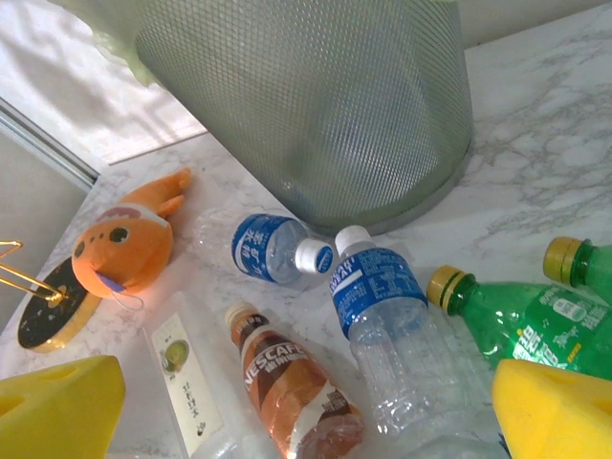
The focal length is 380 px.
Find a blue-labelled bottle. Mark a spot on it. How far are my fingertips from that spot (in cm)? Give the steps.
Where the fingertips would meet: pixel (308, 377), depth ~ 9.3 cm
Blue-labelled bottle: pixel (400, 351), depth ~ 22.7 cm
Forward = object depth - fingertip depth = 22.7 - 9.3 = 13.4 cm
Right of the fingertips ~ 5.6 cm
Down from the fingertips ~ 3.6 cm
Total distance = sqrt(forward**2 + right**2 + down**2) = sqrt(13.4**2 + 5.6**2 + 3.6**2) = 15.0 cm
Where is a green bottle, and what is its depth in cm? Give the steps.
Position in the image: (577, 263)
Opposite edges: (575, 286), (593, 246)
Size in the image = sqrt((593 - 575)**2 + (286 - 246)**2) = 44 px
True size ~ 2.7 cm
Distance from the camera = focal length * true size / size in the image = 380 * 2.7 / 44 = 23.3 cm
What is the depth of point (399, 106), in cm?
25.6
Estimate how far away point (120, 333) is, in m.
0.459
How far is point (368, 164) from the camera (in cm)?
28.6
